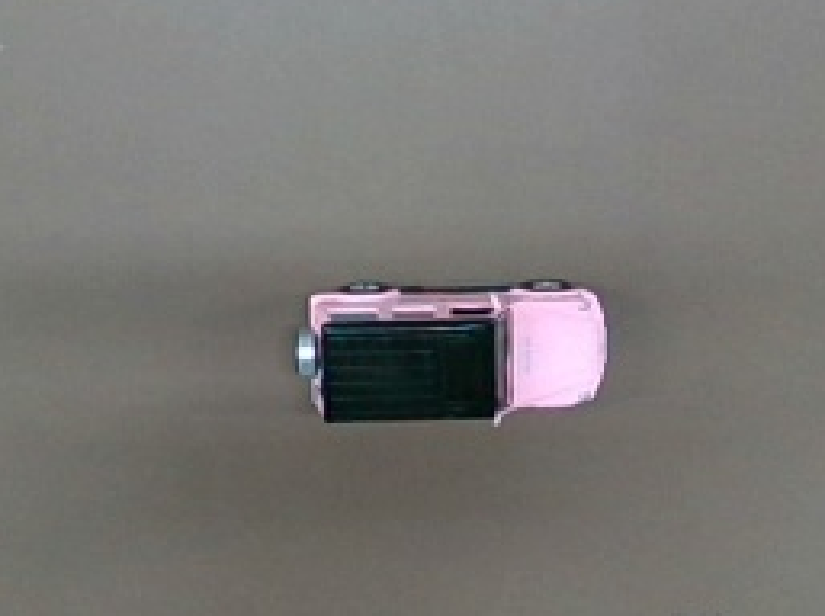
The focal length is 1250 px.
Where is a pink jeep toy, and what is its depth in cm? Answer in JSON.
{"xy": [383, 354], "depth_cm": 50.1}
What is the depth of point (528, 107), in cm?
53.9
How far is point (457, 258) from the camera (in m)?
0.55
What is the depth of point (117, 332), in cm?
54.8
